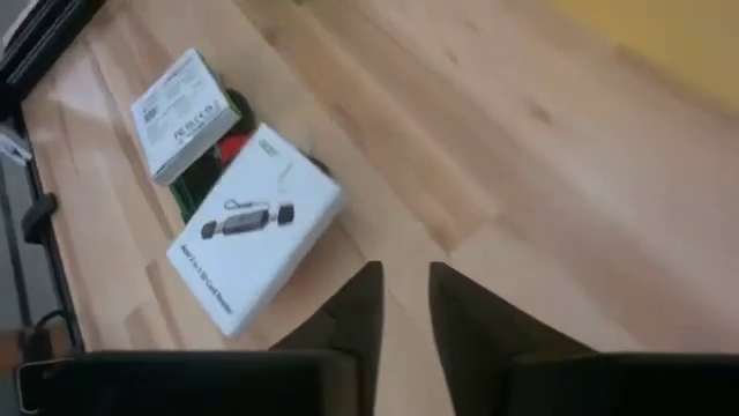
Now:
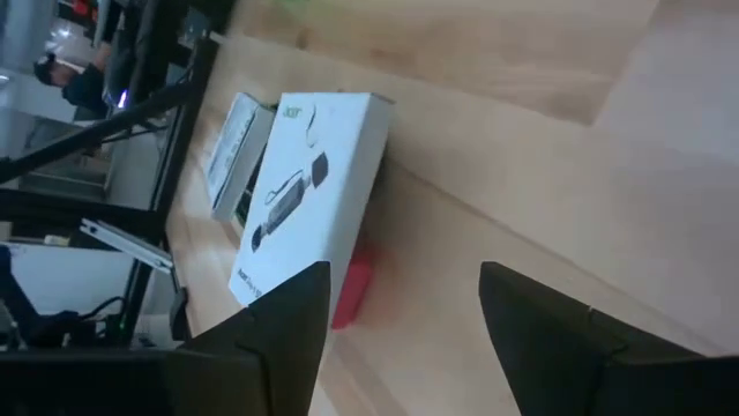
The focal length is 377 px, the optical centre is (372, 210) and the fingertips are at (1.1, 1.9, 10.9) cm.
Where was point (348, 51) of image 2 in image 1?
[315, 86]
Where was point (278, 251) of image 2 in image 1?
[231, 251]
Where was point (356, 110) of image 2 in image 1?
[326, 191]
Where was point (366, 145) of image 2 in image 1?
[325, 217]
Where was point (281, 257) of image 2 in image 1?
[233, 258]
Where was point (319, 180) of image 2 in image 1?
[283, 222]
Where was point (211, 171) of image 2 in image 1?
[147, 121]
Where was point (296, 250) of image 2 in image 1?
[249, 260]
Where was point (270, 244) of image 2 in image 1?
[223, 242]
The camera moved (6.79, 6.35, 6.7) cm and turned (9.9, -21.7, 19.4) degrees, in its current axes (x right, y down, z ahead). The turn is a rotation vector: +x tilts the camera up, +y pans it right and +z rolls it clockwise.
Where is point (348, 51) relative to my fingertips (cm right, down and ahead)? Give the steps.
Match in image 1: (315, 86)
Lens distortion: small
Without the rotation = (315, 86) rotated by (-9.9, 21.7, -19.4) degrees = (431, 156)
Parallax in y = 156 − 51 = 105 px
Pixels from centre = 156 − 210 = -54 px
Depth = (focal length × move down − pixels from centre × move ahead) ÷ parallax = (377 × 6.35 − (-54) × 6.7) ÷ 105 = (2393.95 − (-361.8)) ÷ 105 = 2755.75 ÷ 105 = 26.2 cm
Right of the camera = (x − centre x) × depth ÷ focal length = (348 − 372) × 26.2 ÷ 377 = -1.7 cm
Down from the camera = (y − centre y) × depth ÷ focal length = (51 − 210) × 26.2 ÷ 377 = -11.0 cm
Offset = (right, down, depth) − fingertips = (-1.7, -11.0, 26.2) − (1.1, 1.9, 10.9) = (-2.8, -12.9, 15.3) cm
Between the fingers? no
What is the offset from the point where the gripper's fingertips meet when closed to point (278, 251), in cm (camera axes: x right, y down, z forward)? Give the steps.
Match in image 1: (231, 251)
Lens distortion: small
Without the rotation = (231, 251) rotated by (-9.9, 21.7, -19.4) degrees = (407, 335)
Parallax in x = 407 − 278 = 129 px
Pixels from centre = 407 − 372 = 35 px
Depth = (focal length × move right − pixels from centre × move ahead) ÷ parallax = (377 × 6.79 − 35 × 6.7) ÷ 129 = (2559.83 − 234.5) ÷ 129 = 2325.33 ÷ 129 = 18.0 cm
Right of the camera = (x − centre x) × depth ÷ focal length = (278 − 372) × 18.0 ÷ 377 = -4.5 cm
Down from the camera = (y − centre y) × depth ÷ focal length = (251 − 210) × 18.0 ÷ 377 = 2.0 cm
Offset = (right, down, depth) − fingertips = (-4.5, 2.0, 18.0) − (1.1, 1.9, 10.9) = (-5.6, 0.1, 7.1) cm
Between the fingers? no
